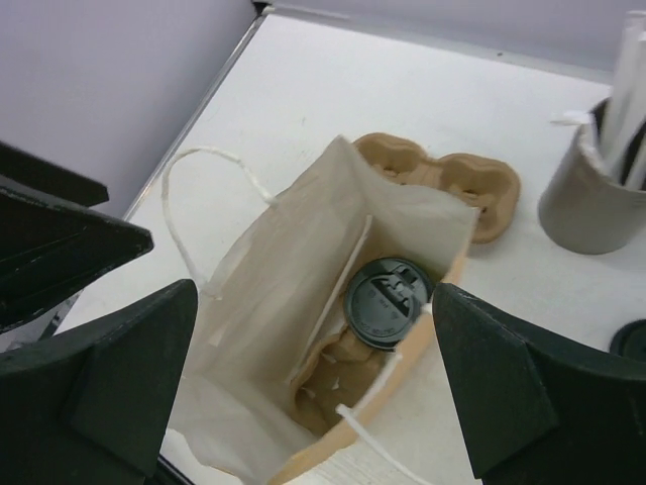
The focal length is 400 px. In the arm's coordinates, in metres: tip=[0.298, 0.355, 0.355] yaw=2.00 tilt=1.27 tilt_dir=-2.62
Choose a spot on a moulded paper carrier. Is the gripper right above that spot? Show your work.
Moulded paper carrier: at (341, 393)
Spot straight below the gripper: (401, 368)
Error right in the picture: about -0.063 m
Error up in the picture: about -0.028 m
Picture right, in the arm's axes = (cos(yaw), sin(yaw)) = (cos(2.00), sin(2.00)) = (-0.416, 0.909)
Picture up, in the arm's axes = (-sin(yaw), cos(yaw)) = (-0.909, -0.416)
Move = error right * picture right + error up * picture up = -0.063 * (-0.416, 0.909) + (-0.028) * (-0.909, -0.416) = (0.052, -0.046) m
New position = tip + move = (0.298, 0.355) + (0.052, -0.046) = (0.350, 0.309) m
Length of the move = sqrt(0.052^2 + (-0.046)^2) = 0.069 m
Lined up (within 0.02 m)? 0.069 >= 0.02, so no
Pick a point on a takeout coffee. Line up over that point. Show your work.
Takeout coffee: at (388, 302)
Spot straight below the gripper: (401, 368)
Error right in the picture: about 0.003 m
Error up in the picture: about 0.048 m
Picture right, in the arm's axes = (cos(yaw), sin(yaw)) = (cos(2.00), sin(2.00)) = (-0.416, 0.909)
Picture up, in the arm's axes = (-sin(yaw), cos(yaw)) = (-0.909, -0.416)
Move = error right * picture right + error up * picture up = 0.003 * (-0.416, 0.909) + 0.048 * (-0.909, -0.416) = (-0.045, -0.017) m
New position = tip + move = (0.298, 0.355) + (-0.045, -0.017) = (0.253, 0.338) m
Length of the move = sqrt((-0.045)^2 + (-0.017)^2) = 0.048 m
Lined up to begin with (within 0.02 m)? 0.048 >= 0.02, so no
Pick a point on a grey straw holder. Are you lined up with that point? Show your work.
Grey straw holder: at (590, 201)
Spot straight below the gripper: (401, 368)
Error right in the picture: about 0.198 m
Error up in the picture: about 0.139 m
Picture right, in the arm's axes = (cos(yaw), sin(yaw)) = (cos(2.00), sin(2.00)) = (-0.416, 0.909)
Picture up, in the arm's axes = (-sin(yaw), cos(yaw)) = (-0.909, -0.416)
Move = error right * picture right + error up * picture up = 0.198 * (-0.416, 0.909) + 0.139 * (-0.909, -0.416) = (-0.209, 0.122) m
New position = tip + move = (0.298, 0.355) + (-0.209, 0.122) = (0.089, 0.477) m
Length of the move = sqrt((-0.209)^2 + 0.122^2) = 0.242 m
Lined up (within 0.02 m)? 0.242 >= 0.02, so no
